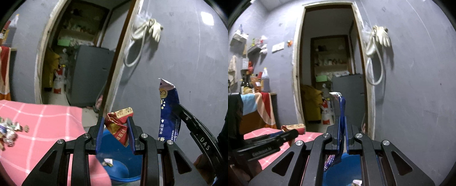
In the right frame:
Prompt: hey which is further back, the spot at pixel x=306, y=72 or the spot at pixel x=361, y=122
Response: the spot at pixel x=306, y=72

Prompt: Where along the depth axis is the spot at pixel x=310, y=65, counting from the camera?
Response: approximately 1.89 meters

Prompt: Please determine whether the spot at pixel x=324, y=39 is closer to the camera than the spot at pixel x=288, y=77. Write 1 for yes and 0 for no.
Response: 0

